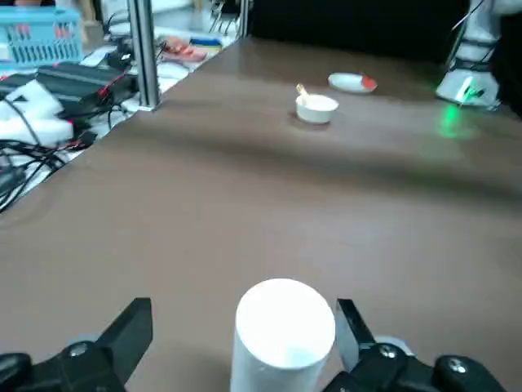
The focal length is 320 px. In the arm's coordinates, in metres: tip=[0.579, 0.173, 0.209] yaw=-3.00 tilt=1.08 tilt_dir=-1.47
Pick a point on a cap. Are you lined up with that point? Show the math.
Cap: at (285, 327)
Going straight down, the gripper lands at: (243, 335)
Gap right in the image: about 0.023 m
Gap up in the image: about 0.006 m
Image right, in the arm's axes = (cos(yaw), sin(yaw)) = (cos(-3.00), sin(-3.00)) = (-0.990, -0.141)
Image up, in the arm's axes = (-sin(yaw), cos(yaw)) = (0.141, -0.990)
Move = gap right * image right + gap up * image up = 0.023 * (-0.990, -0.141) + 0.006 * (0.141, -0.990) = (-0.022, -0.009) m
Goal = tip + move = (0.579, 0.173) + (-0.022, -0.009) = (0.557, 0.164) m
Distance to move = sqrt((-0.022)^2 + (-0.009)^2) = 0.024 m
Lined up (within 0.02 m)? 0.024 >= 0.02, so no
